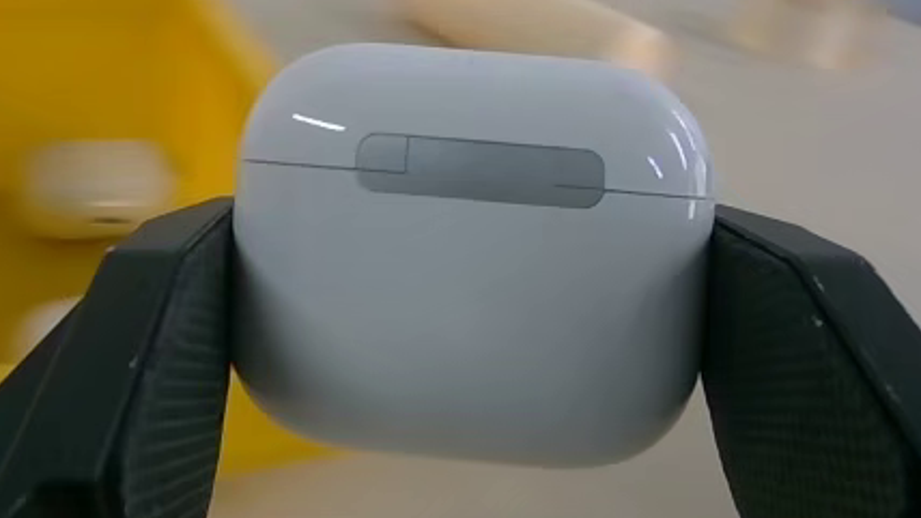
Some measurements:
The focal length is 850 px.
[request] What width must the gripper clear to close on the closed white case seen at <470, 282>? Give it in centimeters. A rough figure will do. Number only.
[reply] 5
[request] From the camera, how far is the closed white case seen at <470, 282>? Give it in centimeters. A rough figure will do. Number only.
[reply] 9
